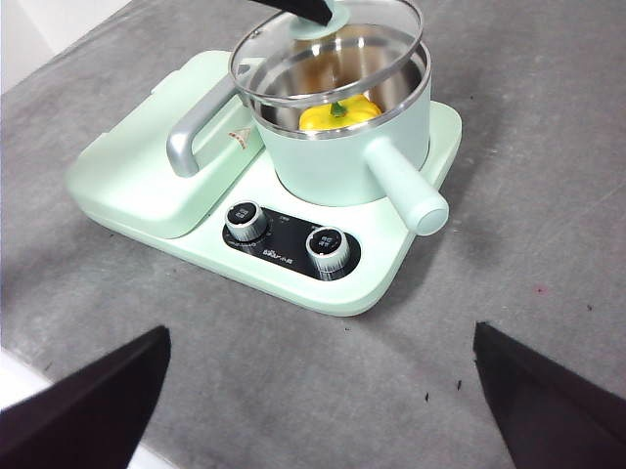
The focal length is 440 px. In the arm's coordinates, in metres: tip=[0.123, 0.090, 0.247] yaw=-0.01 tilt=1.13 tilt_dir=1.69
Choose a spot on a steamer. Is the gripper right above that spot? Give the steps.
Steamer: pixel (337, 156)
Going straight down, the gripper lands: below the picture
Error right in the picture ≈ -0.015 m
Error up in the picture ≈ 0.218 m
Picture right, in the arm's axes = (cos(yaw), sin(yaw)) = (cos(-0.01), sin(-0.01)) = (1.000, -0.010)
Picture up, in the arm's axes = (-sin(yaw), cos(yaw)) = (0.010, 1.000)
Move = error right × picture right + error up × picture up = -0.015 × (1.000, -0.010) + 0.218 × (0.010, 1.000) = (-0.013, 0.218) m
Goal = tip + move = (0.123, 0.090) + (-0.013, 0.218) = (0.110, 0.308) m
Length of the move = √((-0.013)² + 0.218²) = 0.218 m
Lined up (within 0.02 m)? 0.218 ≥ 0.02, so no
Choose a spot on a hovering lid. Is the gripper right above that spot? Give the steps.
Hovering lid: pixel (328, 50)
Going straight down, the gripper lands: below the picture
Error right in the picture ≈ -0.009 m
Error up in the picture ≈ 0.279 m
Picture right, in the arm's axes = (cos(yaw), sin(yaw)) = (cos(-0.01), sin(-0.01)) = (1.000, -0.010)
Picture up, in the arm's axes = (-sin(yaw), cos(yaw)) = (0.010, 1.000)
Move = error right × picture right + error up × picture up = -0.009 × (1.000, -0.010) + 0.279 × (0.010, 1.000) = (-0.006, 0.279) m
Goal = tip + move = (0.123, 0.090) + (-0.006, 0.279) = (0.117, 0.369) m
Length of the move = √((-0.006)² + 0.279²) = 0.279 m
Lined up (within 0.02 m)? 0.279 ≥ 0.02, so no
